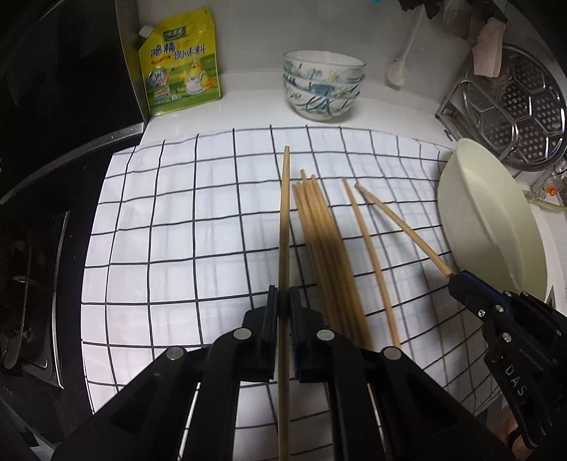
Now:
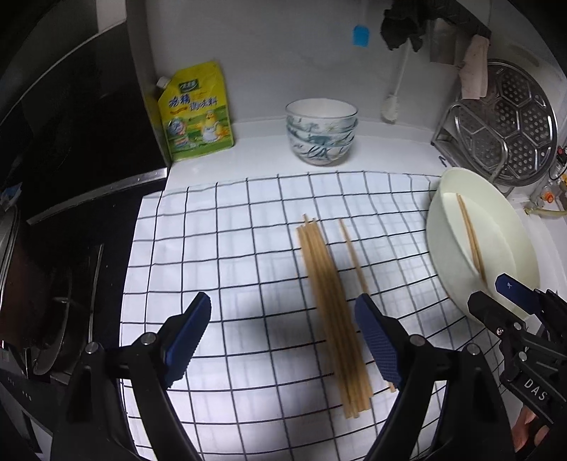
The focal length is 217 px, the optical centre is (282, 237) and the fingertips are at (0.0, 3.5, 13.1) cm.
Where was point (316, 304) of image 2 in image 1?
[317, 278]
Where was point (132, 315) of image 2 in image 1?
[92, 294]
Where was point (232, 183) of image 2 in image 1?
[216, 134]
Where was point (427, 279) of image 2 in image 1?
[440, 255]
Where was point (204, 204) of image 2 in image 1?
[182, 157]
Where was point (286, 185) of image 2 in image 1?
[280, 137]
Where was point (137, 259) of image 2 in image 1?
[101, 225]
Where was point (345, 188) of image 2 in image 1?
[349, 146]
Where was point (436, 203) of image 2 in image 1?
[449, 172]
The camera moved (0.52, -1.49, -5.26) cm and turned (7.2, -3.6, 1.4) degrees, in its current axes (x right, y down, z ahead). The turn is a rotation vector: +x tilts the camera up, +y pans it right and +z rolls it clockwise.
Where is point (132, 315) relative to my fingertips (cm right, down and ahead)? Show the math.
Same point in image 1: (92, 294)
Lens distortion: too large to triangulate
Estimated depth ~ 20.2 cm
Right of the camera ~ -18.0 cm
Down from the camera ~ 9.3 cm
From the fingertips = (right, down, depth) - fingertips = (-18.0, 9.3, 20.2) - (0.0, 3.5, 13.1) = (-18.0, 5.8, 7.1) cm
Would the fingertips close on that exact spot? no
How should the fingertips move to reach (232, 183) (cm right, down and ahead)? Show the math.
Same point in image 1: (216, 134)
Lens distortion: too large to triangulate
Estimated depth ~ 30.9 cm
Right of the camera ~ -7.5 cm
Down from the camera ~ -8.1 cm
From the fingertips = (right, down, depth) - fingertips = (-7.5, -8.1, 30.9) - (0.0, 3.5, 13.1) = (-7.5, -11.6, 17.8) cm
Would the fingertips close on that exact spot? no
